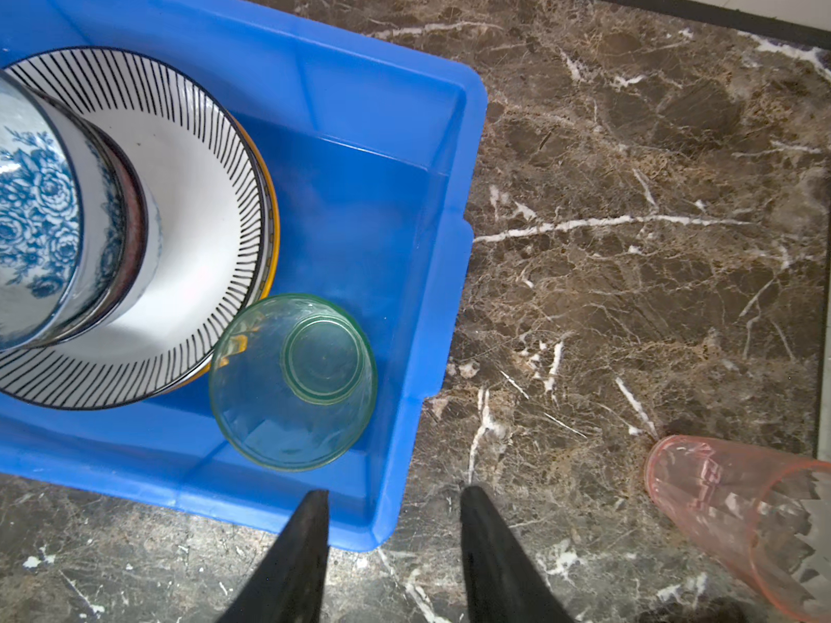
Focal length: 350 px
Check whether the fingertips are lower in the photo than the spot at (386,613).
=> no
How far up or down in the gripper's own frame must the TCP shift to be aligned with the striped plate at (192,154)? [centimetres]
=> 6.8 centimetres up
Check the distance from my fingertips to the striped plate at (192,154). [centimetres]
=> 24.2 centimetres
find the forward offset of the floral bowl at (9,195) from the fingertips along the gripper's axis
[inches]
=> 5.3 inches
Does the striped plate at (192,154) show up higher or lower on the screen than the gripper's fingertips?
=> higher
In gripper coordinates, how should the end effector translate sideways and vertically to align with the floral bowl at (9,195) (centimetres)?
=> 20.7 centimetres to the left; 5.3 centimetres up
